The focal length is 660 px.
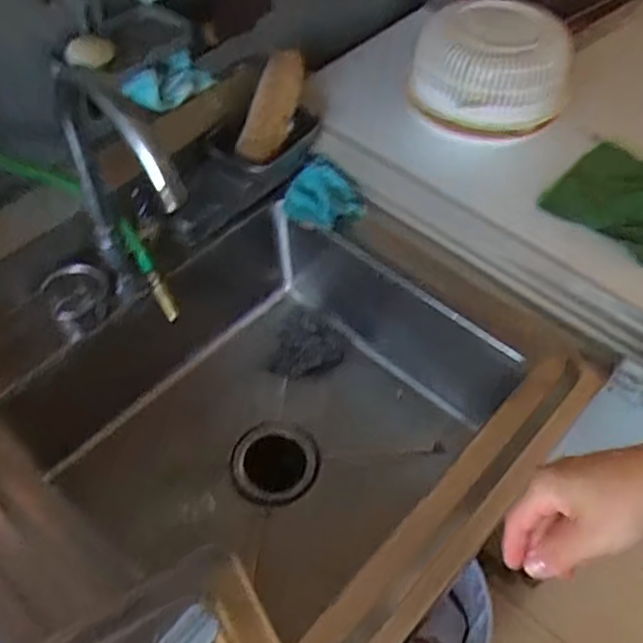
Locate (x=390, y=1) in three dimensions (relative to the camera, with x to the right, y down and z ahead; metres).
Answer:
(0.112, -0.519, 1.075)

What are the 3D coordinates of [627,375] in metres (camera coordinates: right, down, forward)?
(0.355, 0.063, 0.766)

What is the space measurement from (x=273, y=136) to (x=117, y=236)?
247 millimetres

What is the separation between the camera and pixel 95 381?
1.209 meters

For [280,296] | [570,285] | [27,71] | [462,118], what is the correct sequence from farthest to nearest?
1. [280,296]
2. [462,118]
3. [570,285]
4. [27,71]

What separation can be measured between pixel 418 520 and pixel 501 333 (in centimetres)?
27.7

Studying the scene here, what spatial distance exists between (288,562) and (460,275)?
0.430 meters

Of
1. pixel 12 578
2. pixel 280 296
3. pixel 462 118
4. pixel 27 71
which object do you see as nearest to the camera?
pixel 12 578

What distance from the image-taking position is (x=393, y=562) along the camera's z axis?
2.111 feet

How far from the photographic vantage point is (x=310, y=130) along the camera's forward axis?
0.870 metres

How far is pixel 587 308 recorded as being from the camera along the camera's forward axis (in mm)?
757

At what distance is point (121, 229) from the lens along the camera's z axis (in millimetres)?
748

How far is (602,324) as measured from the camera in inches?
29.63

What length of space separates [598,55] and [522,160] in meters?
0.249

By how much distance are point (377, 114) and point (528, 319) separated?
318 mm

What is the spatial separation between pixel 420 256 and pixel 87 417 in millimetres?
744

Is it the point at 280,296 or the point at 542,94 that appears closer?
the point at 542,94

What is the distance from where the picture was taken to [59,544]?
59.7cm

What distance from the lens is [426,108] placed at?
833 mm

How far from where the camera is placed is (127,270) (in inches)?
30.88

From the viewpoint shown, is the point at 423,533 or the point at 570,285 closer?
the point at 423,533

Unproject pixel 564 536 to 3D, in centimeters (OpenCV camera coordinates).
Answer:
(16.5, 14.6, 44.9)

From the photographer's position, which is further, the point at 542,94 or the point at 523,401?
the point at 542,94
